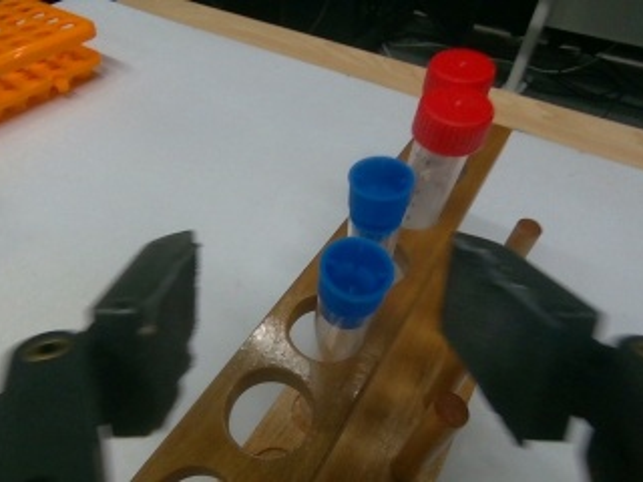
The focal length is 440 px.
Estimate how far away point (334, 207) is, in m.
0.28
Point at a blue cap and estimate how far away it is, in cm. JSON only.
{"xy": [356, 266], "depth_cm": 9.9}
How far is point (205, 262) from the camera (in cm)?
25.5
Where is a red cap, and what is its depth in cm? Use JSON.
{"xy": [453, 119], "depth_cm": 11.9}
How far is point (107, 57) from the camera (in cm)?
44.1
